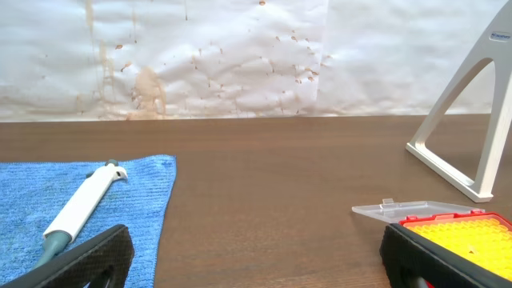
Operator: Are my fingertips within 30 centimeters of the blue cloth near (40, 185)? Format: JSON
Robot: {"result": false}
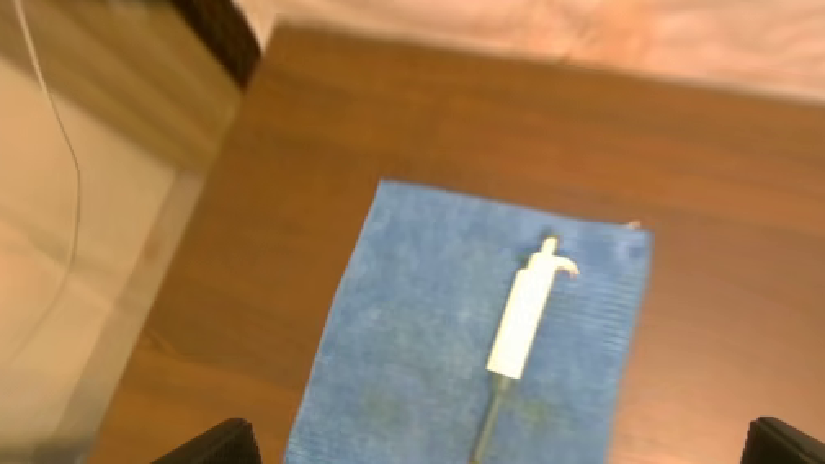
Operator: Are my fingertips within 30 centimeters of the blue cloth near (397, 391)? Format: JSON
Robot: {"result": false}
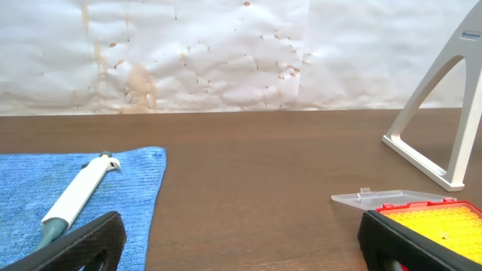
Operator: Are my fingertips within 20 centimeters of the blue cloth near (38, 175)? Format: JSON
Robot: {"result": false}
